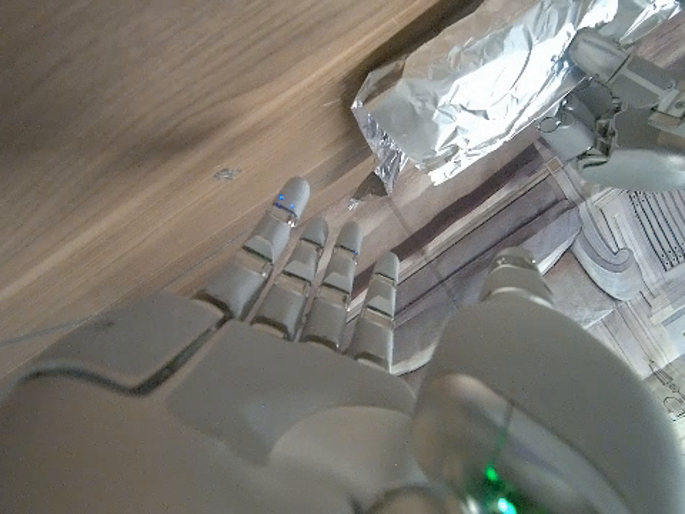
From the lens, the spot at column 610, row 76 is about 20.1 cm away.
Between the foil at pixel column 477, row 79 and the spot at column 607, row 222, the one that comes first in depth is the foil at pixel column 477, row 79.
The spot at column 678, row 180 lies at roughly 23.6 cm from the camera.
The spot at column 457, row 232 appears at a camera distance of 68.9 cm.
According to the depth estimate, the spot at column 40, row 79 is 10.0 cm from the camera.
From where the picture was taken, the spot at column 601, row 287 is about 68.0 cm away.
